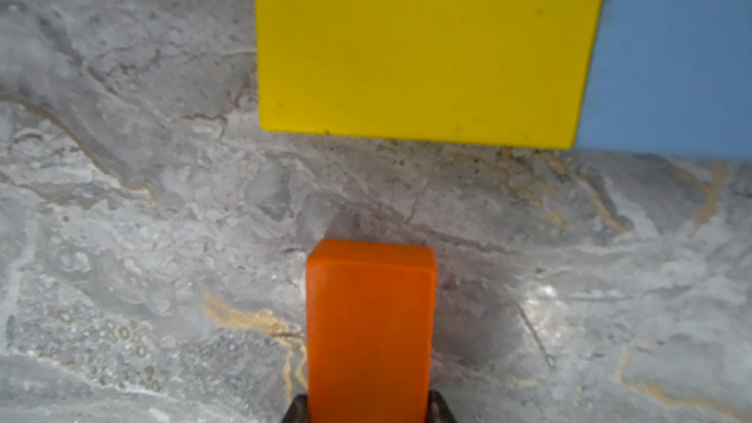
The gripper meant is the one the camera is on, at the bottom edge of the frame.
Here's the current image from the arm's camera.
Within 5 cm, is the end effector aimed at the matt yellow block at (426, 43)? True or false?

false

